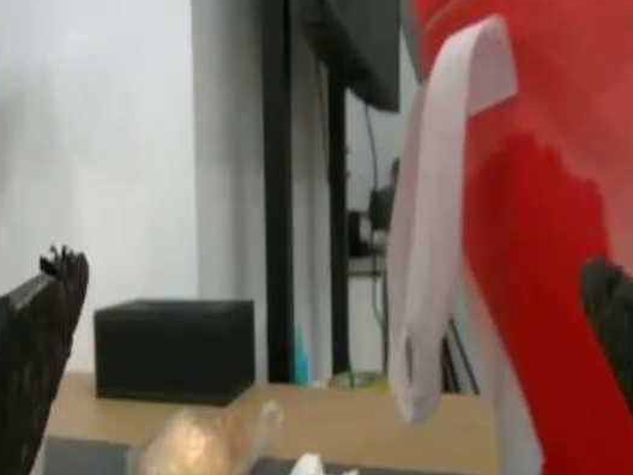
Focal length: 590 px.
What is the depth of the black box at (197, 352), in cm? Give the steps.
Real size ~ 22.5 cm
Edge pixels: (95, 352), (254, 352)
Apparent size = 254 - 95 = 159 px
Depth = focal length * real size / apparent size = 590 * 22.5 / 159 = 83.5 cm
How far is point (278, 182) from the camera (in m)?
1.00
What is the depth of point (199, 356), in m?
0.78
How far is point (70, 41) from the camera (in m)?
0.96
